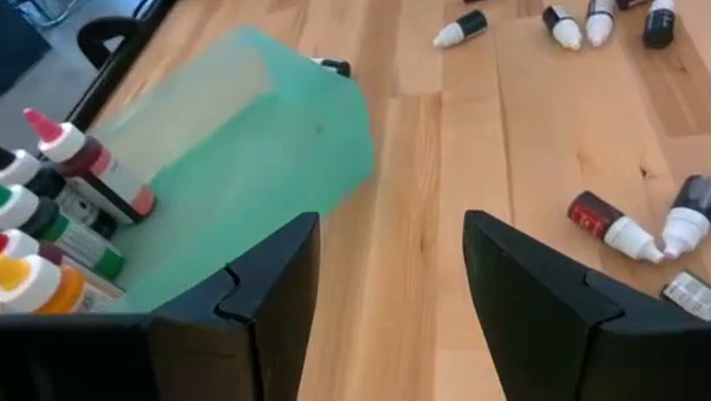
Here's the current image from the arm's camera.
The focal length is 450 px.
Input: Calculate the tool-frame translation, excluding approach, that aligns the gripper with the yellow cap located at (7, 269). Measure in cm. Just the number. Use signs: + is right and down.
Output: [-18.6, 7.6]
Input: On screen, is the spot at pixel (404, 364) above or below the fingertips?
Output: below
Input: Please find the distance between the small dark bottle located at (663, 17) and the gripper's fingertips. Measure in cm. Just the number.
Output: 32.0
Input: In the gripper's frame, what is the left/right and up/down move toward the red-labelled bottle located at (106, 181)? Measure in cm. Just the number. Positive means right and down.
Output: [-19.9, 7.9]
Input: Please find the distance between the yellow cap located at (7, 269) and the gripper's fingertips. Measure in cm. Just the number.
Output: 22.3
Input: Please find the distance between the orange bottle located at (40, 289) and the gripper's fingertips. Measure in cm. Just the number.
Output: 21.7
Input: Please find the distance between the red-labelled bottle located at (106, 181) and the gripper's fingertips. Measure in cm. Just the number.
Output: 30.4
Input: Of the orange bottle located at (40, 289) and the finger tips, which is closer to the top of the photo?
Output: the finger tips
